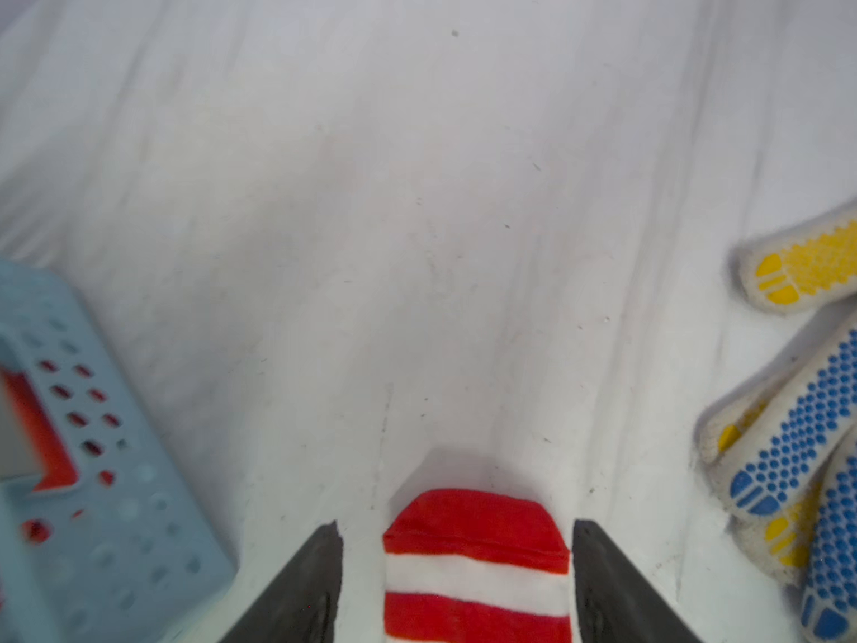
Which way is the blue basket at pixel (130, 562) from the gripper, left or right?
Answer:
Left
Give me the fingertip distance to the red-and-white striped Santa sock. [centimetres]
Answer:
6.7 centimeters
How far does the hand need to go straight ahead to be even with the blue basket, in centimetres?
Answer:
2.0 centimeters
